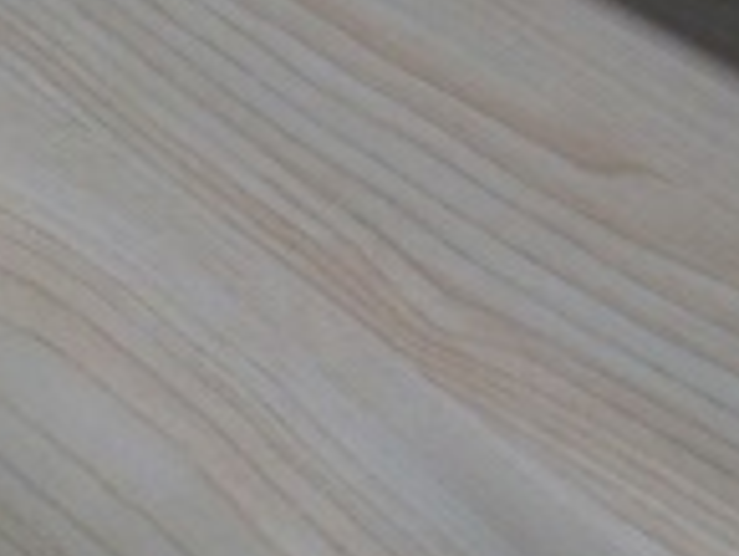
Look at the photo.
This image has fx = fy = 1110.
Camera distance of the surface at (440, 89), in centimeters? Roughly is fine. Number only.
35
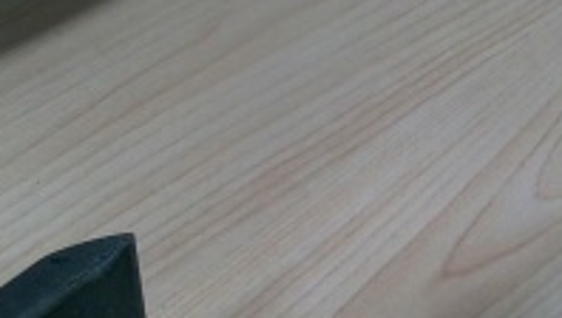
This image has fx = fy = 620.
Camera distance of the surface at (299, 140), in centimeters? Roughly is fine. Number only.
28
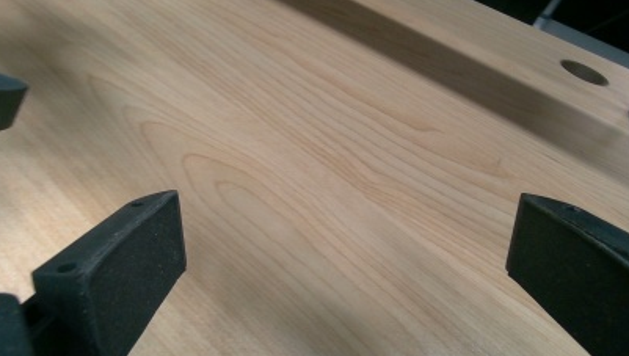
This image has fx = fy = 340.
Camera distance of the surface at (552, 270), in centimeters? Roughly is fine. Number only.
8
